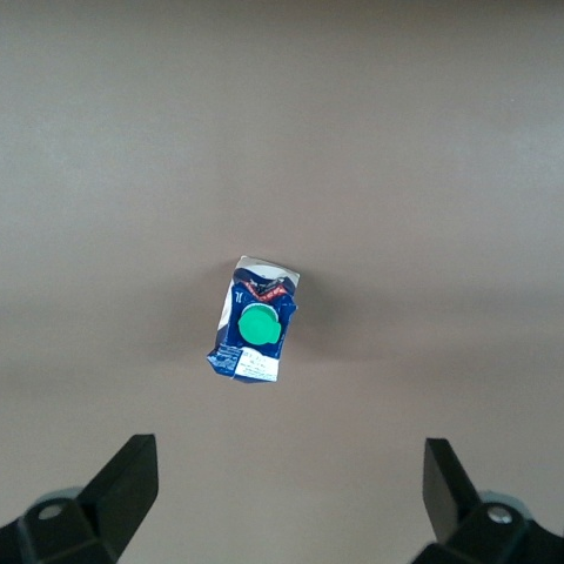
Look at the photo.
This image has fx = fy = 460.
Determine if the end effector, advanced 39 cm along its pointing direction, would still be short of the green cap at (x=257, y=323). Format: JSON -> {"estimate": false}
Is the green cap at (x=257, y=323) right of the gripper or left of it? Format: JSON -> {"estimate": "left"}
